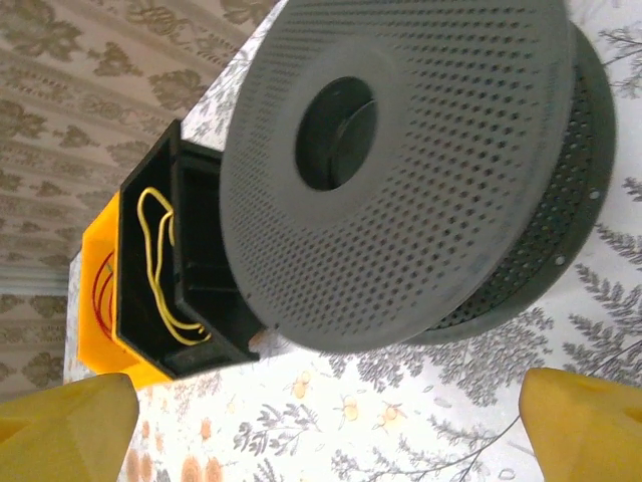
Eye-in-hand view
(1) What's the depth of the spot at 36,147 in this frame (centimetres)? Tell me briefly.
Solution: The camera is 48.2 cm from the spot at 36,147.
(2) Which one is closer to the lens, the spot at 11,301 or the spot at 620,331, in this image? Tell me briefly.
Solution: The spot at 620,331 sits closer.
(3) Find a black bin. Give the pixel, then the depth in centimetres. If it isn't there, say "none".
Solution: 215,350, 28.4 cm
